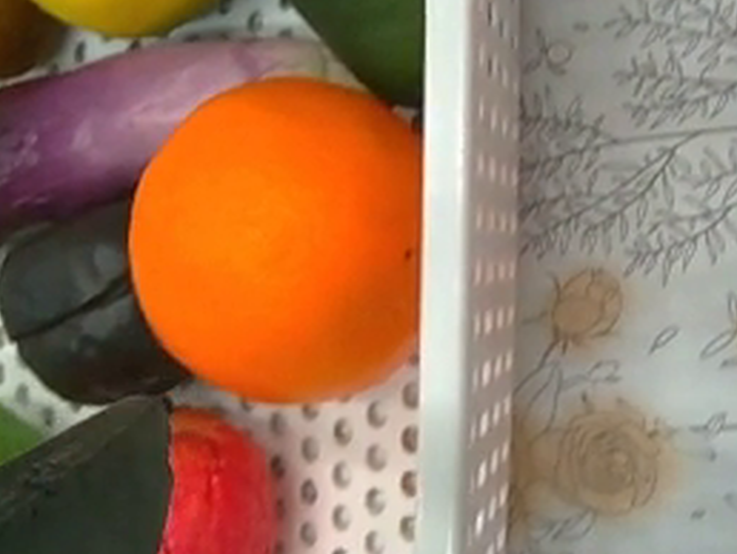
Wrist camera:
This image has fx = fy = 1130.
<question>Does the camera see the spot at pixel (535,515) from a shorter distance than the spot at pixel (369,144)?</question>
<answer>No.</answer>
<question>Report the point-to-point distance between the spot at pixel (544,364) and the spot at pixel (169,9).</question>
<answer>Around 133 mm.</answer>
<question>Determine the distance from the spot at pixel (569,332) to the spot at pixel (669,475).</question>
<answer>Around 43 mm.</answer>
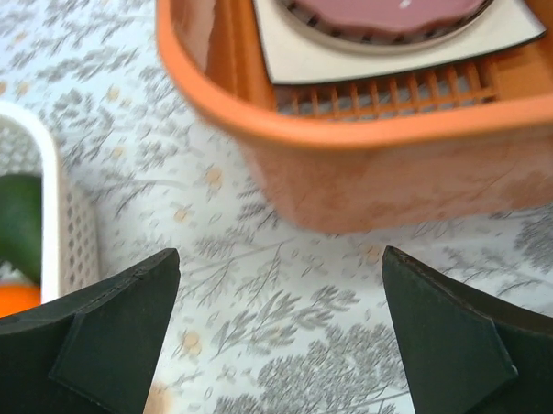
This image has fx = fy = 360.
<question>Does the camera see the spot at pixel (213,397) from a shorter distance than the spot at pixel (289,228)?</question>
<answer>Yes.</answer>
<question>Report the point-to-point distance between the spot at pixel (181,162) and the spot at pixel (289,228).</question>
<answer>Around 112 mm.</answer>
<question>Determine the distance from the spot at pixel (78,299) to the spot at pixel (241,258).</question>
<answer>Around 185 mm.</answer>
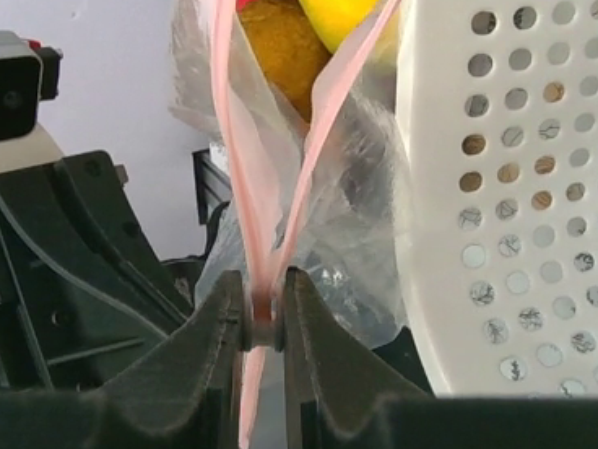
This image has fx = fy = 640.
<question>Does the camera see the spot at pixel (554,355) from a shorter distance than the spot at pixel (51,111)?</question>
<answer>Yes.</answer>
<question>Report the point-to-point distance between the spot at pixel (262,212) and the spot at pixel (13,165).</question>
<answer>Around 156 mm.</answer>
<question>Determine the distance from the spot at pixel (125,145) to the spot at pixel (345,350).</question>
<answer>Around 675 mm.</answer>
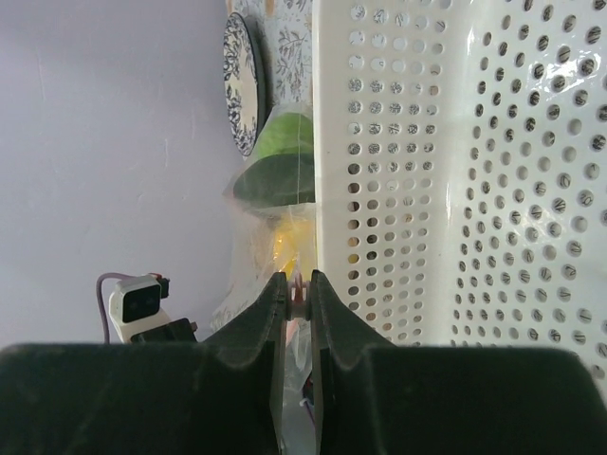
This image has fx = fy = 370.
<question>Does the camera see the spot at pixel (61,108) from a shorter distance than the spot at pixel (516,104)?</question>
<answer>No.</answer>
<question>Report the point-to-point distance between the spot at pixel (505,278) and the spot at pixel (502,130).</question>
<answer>Around 84 mm.</answer>
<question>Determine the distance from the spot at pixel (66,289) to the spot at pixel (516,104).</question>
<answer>Around 811 mm.</answer>
